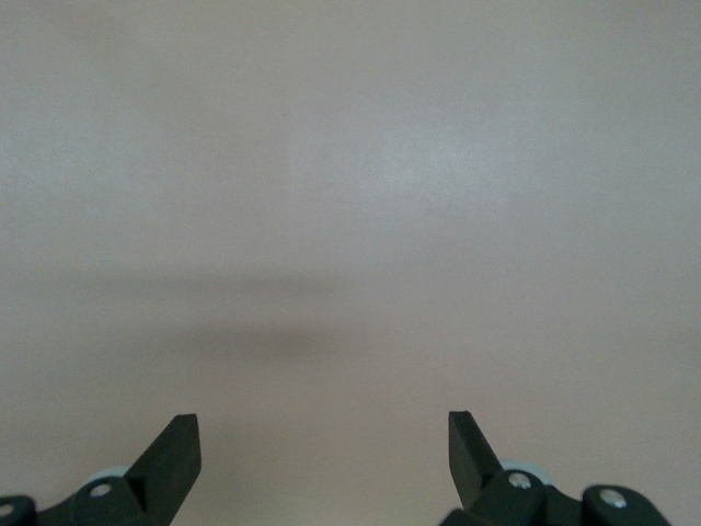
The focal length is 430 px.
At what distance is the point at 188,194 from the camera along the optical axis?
1.959 ft

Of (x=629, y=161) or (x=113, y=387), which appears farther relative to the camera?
(x=113, y=387)

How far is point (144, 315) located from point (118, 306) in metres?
0.039

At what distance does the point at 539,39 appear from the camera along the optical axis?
22.17 inches

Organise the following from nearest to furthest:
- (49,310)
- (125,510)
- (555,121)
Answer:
(125,510) < (555,121) < (49,310)

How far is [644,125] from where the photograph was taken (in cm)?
57.4

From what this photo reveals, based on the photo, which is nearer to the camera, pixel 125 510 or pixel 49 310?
pixel 125 510

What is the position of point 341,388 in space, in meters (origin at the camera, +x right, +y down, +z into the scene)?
(-0.018, 0.183, 0.627)

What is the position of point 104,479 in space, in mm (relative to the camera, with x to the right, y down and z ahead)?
(-67, 58, 113)

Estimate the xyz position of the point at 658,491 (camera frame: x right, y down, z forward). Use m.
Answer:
(0.464, 0.344, 0.638)

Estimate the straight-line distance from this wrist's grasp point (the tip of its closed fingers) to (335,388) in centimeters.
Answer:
48.0

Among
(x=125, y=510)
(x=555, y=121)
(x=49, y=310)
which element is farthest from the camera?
(x=49, y=310)

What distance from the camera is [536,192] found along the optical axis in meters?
0.588

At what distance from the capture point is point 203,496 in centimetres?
65.3

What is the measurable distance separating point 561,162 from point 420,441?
1.478ft

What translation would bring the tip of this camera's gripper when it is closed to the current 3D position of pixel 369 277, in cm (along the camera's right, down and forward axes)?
(3.4, -4.1, 44.3)

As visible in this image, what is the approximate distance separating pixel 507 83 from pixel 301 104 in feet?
0.922

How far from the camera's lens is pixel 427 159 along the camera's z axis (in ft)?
1.920

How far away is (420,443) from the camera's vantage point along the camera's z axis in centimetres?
63.6

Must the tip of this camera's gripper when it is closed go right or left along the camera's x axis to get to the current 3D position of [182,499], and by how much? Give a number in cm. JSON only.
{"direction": "left", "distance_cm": 4.5}

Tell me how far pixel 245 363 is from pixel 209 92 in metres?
0.387

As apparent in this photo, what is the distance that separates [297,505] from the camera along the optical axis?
2.140ft

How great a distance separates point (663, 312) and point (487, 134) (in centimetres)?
36.1

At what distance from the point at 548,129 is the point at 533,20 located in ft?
0.475

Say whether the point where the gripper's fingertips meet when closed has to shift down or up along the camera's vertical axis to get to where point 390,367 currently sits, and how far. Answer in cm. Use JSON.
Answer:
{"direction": "down", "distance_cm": 9.1}

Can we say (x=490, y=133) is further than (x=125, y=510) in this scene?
Yes

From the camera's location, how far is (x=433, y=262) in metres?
0.602
